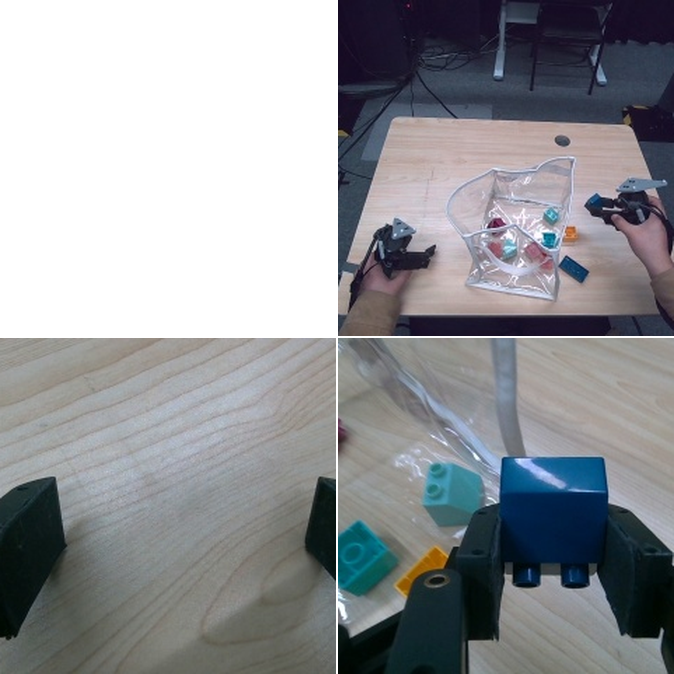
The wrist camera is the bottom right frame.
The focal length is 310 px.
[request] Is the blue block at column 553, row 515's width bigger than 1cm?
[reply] Yep.
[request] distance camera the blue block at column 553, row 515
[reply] About 9.1cm.
